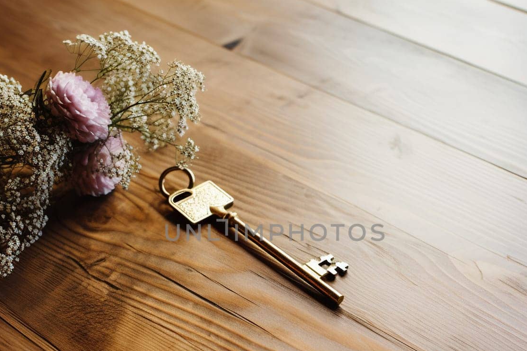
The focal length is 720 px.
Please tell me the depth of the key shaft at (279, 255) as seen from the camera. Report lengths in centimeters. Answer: Its depth is about 31.1 centimeters.
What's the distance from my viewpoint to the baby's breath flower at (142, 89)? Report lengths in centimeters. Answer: The camera is 31.2 centimeters from the baby's breath flower at (142, 89).
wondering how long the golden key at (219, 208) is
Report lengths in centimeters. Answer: That's around 10.0 centimeters.
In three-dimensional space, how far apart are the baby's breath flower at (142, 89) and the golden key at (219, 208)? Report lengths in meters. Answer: ~0.062 meters
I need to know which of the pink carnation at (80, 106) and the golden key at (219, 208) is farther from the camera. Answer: Looks like the golden key.
